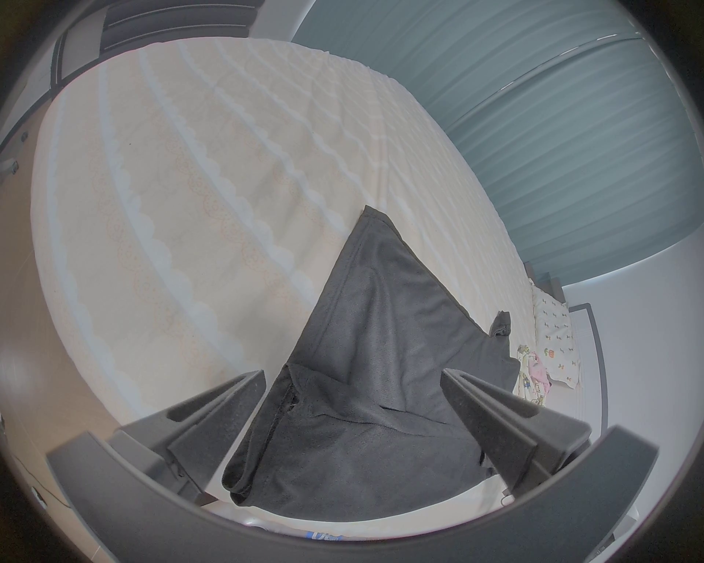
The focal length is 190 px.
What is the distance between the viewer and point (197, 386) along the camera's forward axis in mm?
95

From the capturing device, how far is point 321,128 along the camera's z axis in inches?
9.35

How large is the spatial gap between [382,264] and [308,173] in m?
0.135

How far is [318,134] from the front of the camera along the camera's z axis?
229 mm

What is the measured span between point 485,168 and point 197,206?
1.628 meters

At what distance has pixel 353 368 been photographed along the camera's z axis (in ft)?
0.509

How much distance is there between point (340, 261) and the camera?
18.5 cm

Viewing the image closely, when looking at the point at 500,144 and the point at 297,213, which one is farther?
the point at 500,144

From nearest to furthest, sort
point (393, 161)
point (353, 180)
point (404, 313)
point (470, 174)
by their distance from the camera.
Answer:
point (404, 313) → point (353, 180) → point (393, 161) → point (470, 174)

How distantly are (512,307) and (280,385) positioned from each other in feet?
2.618

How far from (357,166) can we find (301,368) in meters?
0.267

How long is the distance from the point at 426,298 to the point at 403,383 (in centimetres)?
11.3

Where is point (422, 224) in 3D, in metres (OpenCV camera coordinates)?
(0.123, -0.099, 0.310)

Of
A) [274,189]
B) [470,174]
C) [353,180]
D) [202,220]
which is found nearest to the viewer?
[202,220]

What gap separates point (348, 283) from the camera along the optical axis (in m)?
0.180

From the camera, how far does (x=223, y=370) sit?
0.108 meters

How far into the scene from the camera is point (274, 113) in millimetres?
195

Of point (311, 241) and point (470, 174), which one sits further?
point (470, 174)

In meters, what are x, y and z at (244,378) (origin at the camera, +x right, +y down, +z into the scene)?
(-0.051, 0.046, 0.078)

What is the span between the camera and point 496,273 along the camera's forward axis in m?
0.531

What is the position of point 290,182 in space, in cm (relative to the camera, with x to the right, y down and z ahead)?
(-6.4, -10.4, 18.2)

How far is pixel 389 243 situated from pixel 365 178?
11.2 cm

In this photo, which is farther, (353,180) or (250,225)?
(353,180)
